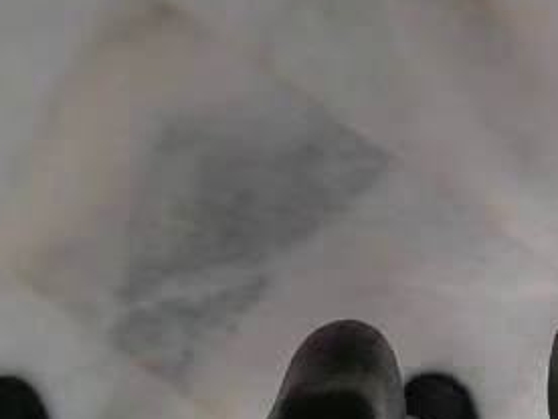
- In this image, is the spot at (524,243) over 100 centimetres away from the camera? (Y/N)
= N.
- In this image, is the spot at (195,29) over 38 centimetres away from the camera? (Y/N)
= Y.
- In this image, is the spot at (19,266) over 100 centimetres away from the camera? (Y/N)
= N.
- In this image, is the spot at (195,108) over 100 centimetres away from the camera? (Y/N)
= N.
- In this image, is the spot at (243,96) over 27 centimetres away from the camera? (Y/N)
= Y.
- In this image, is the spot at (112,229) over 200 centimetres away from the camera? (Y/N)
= N.
